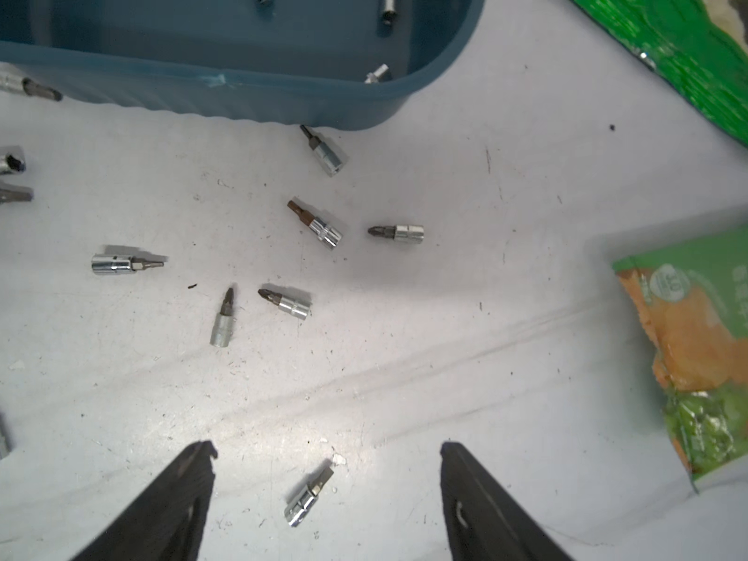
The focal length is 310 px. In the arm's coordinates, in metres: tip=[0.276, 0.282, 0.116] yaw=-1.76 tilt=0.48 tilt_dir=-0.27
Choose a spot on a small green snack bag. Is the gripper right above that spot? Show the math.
Small green snack bag: at (701, 340)
Going straight down, the gripper lands at: (323, 369)
Error right in the image: about 0.217 m
Error up in the image: about 0.022 m
Image right, in the arm's axes = (cos(yaw), sin(yaw)) = (cos(-1.76), sin(-1.76)) = (-0.188, -0.982)
Image up, in the arm's axes = (-sin(yaw), cos(yaw)) = (0.982, -0.188)
Move = error right * image right + error up * image up = 0.217 * (-0.188, -0.982) + 0.022 * (0.982, -0.188) = (-0.019, -0.217) m
Target = tip + move = (0.276, 0.282) + (-0.019, -0.217) = (0.257, 0.065) m
Distance to move = sqrt((-0.019)^2 + (-0.217)^2) = 0.218 m
Lined up (within 0.02 m)? 0.218 >= 0.02, so no
